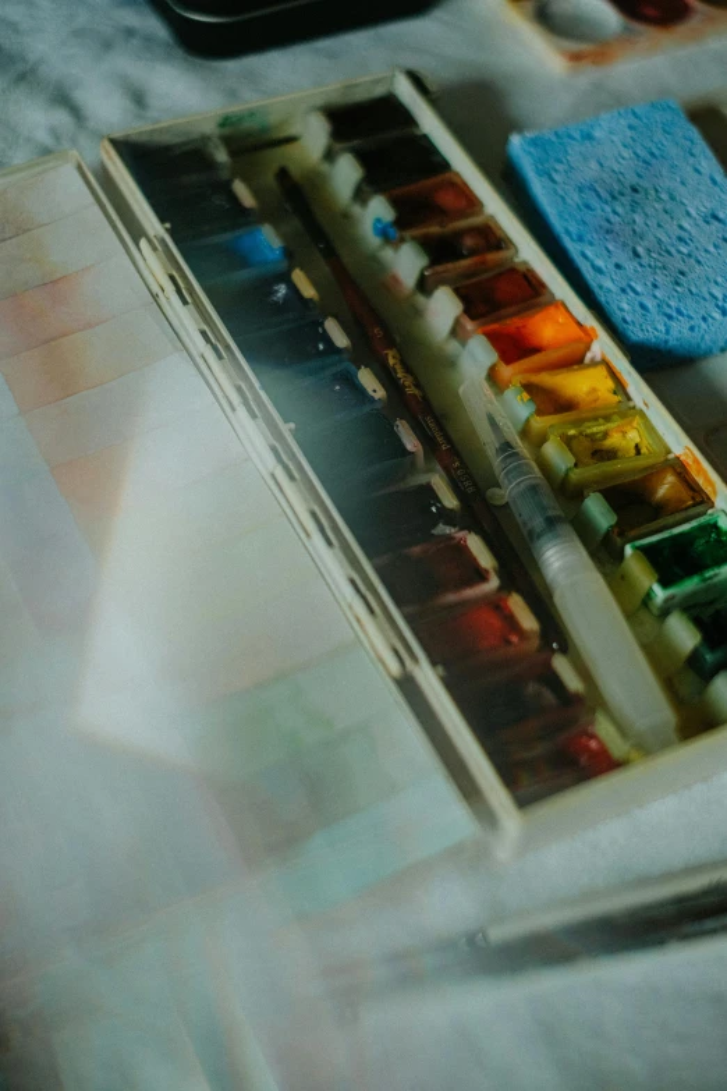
> How long would the rectangular paint well @ <524, 702> be if I held it up to a ruler in centimeters?
About 2.8 cm, I think.
> How wide do my fingers need to spread to hold the rectangular paint well @ <524, 702> in centimeters?
I'd put it at 1.9 cm.
